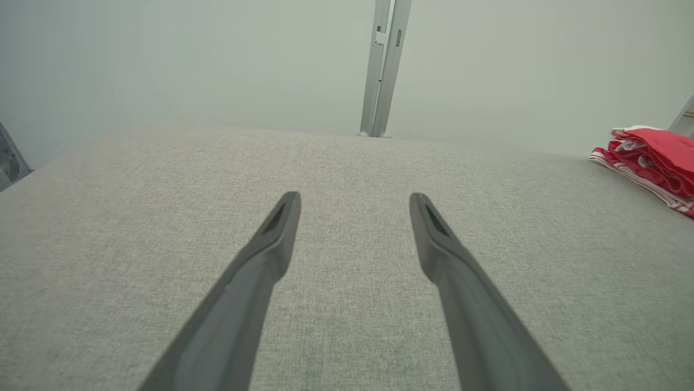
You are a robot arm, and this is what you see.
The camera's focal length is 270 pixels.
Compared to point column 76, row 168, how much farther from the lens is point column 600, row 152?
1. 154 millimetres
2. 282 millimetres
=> 1
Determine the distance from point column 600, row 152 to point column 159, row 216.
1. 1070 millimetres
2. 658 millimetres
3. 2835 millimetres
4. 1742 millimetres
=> 2
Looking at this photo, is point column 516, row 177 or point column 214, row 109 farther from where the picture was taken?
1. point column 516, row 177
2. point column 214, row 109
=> 2
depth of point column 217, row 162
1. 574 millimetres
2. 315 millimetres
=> 2
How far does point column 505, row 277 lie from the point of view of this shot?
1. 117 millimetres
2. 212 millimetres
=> 2
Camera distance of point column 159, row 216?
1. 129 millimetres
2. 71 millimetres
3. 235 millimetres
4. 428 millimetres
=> 3
